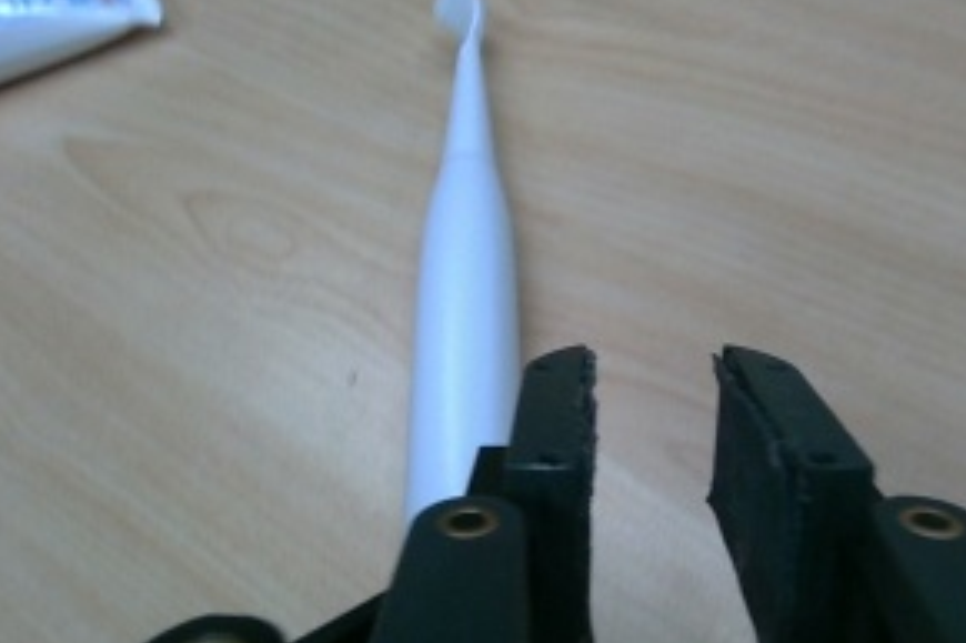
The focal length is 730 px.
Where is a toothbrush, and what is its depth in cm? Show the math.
Location: (468, 288)
Edge pixels: (423, 247), (513, 253)
Apparent span = sqrt((513 - 423)^2 + (253 - 247)^2) = 90 px
Real span: about 2.2 cm
Depth = focal length * real span / apparent span = 730 * 2.2 / 90 = 17.8 cm
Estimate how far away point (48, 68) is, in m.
0.257
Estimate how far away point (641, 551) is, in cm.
15.6
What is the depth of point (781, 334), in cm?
18.0
